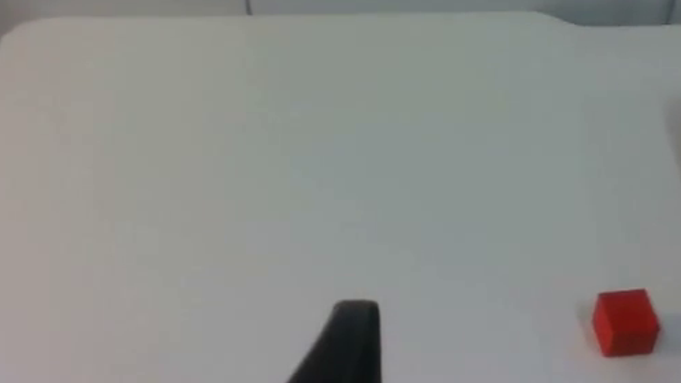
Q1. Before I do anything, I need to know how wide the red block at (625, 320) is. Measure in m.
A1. 0.037

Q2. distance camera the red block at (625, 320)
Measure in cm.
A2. 49.6

